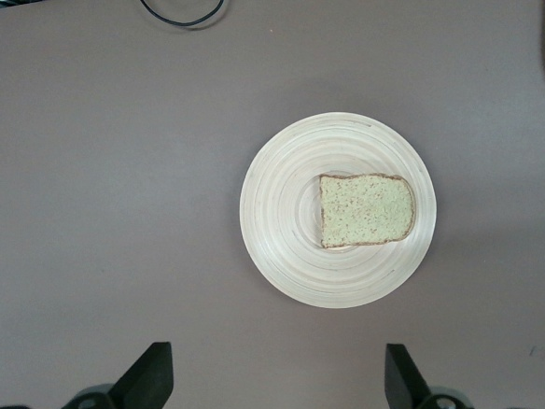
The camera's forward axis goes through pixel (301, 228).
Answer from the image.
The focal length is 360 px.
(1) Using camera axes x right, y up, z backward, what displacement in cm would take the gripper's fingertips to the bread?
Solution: (11.4, 9.1, -39.9)
